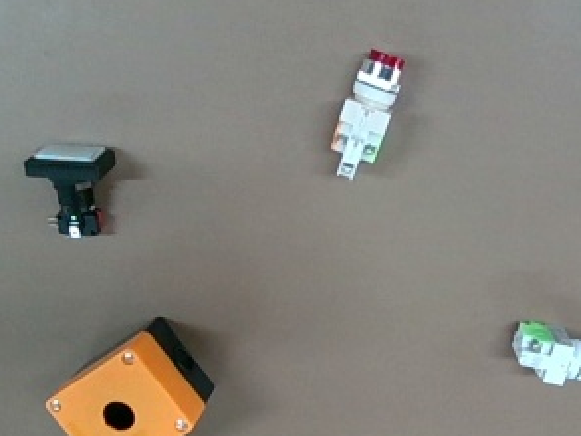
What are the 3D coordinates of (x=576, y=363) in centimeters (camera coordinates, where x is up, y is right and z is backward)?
(-9.9, 19.4, -50.1)

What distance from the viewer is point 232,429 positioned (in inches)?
23.32

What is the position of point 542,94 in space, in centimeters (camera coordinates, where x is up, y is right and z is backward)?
(8.2, 16.7, -49.8)

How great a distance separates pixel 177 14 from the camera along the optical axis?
0.524m

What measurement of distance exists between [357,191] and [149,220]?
0.493 feet

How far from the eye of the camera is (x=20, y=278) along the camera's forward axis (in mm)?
588

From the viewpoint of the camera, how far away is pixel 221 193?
0.549 metres

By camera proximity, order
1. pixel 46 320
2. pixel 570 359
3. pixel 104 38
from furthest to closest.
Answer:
pixel 46 320, pixel 104 38, pixel 570 359

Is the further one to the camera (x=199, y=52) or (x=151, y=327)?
(x=151, y=327)

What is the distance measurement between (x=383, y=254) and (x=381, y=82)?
12.6 cm

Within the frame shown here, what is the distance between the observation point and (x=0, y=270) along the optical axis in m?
0.589

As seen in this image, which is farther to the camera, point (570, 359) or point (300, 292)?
point (300, 292)

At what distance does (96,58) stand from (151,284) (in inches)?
6.37

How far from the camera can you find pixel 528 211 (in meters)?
0.517

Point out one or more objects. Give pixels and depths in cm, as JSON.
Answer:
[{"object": "orange box", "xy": [127, 401], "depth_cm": 52.5}]

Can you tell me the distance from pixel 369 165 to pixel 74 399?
25.5 cm

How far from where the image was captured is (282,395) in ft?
1.901

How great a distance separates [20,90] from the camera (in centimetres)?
55.3
